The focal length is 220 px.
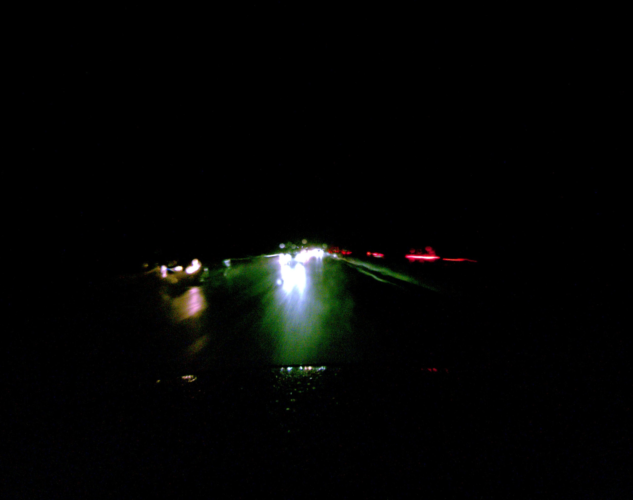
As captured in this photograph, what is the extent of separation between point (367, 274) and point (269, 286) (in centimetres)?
619

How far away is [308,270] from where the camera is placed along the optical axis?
18.5 m

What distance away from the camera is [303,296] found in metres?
8.08

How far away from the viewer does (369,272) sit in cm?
1392

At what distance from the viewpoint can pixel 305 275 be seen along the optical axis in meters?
15.3

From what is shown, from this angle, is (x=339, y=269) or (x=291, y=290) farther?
(x=339, y=269)

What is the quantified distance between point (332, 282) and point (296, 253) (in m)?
19.7

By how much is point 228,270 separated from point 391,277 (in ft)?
37.0

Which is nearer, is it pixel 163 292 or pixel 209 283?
pixel 163 292

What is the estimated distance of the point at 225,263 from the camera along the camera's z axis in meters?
15.3

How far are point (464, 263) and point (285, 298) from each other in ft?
55.2

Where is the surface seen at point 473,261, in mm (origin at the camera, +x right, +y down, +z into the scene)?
(12426, 684, 17744)

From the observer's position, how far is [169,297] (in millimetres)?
8885

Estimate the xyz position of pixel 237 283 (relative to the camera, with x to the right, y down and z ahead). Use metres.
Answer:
(-4.52, 1.72, 12.54)

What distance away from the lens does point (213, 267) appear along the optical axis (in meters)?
13.6

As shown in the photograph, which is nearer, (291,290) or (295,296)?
(295,296)

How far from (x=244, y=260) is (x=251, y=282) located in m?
34.2

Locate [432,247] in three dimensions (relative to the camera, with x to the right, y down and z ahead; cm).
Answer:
(3663, -154, 7083)

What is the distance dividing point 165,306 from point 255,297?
9.41 ft

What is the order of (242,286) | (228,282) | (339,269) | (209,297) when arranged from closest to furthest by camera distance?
(209,297), (242,286), (228,282), (339,269)

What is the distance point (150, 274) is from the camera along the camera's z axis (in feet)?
66.6

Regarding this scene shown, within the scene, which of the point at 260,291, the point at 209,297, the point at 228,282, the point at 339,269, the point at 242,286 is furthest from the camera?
the point at 339,269

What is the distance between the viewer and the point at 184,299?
8.45m
